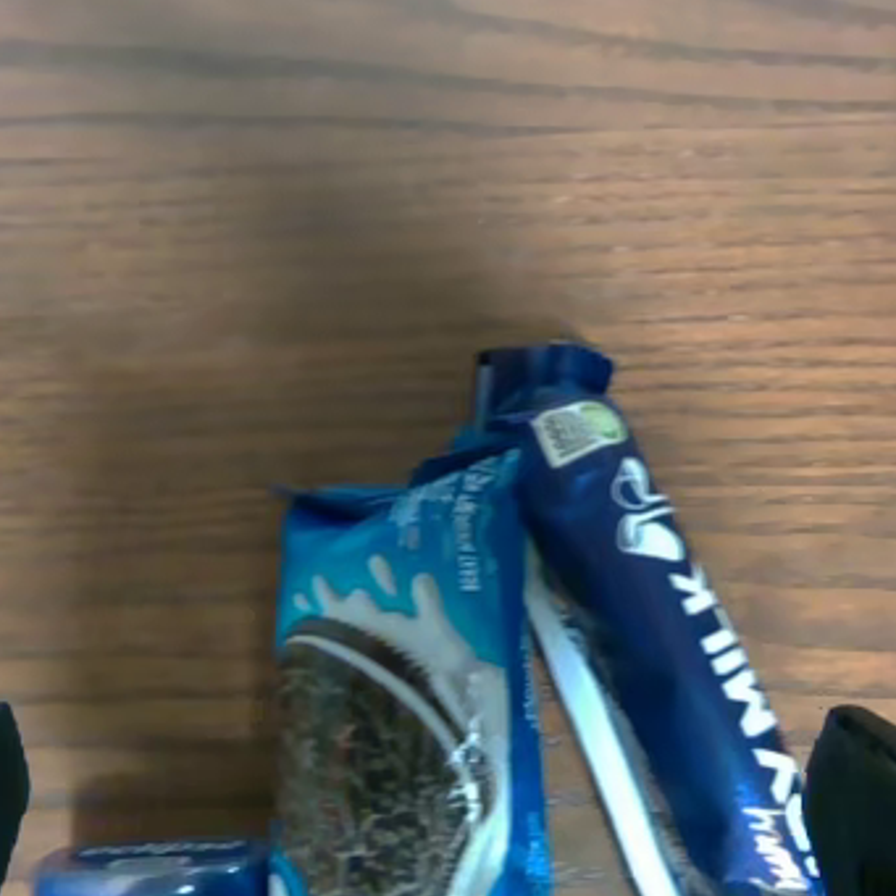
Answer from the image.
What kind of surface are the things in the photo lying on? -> They are lying on a brown wooden surface.
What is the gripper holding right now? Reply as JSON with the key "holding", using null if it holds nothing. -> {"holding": null}
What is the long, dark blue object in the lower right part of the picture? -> A wrapped snack bar
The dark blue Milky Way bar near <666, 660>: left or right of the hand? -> right
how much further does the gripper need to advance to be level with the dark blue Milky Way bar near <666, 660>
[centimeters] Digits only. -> 4.7
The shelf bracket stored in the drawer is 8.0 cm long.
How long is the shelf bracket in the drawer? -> The shelf bracket is 8.0 cm long.
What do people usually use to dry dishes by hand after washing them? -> A dish towel
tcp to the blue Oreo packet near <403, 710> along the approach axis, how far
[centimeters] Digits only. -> 3.0
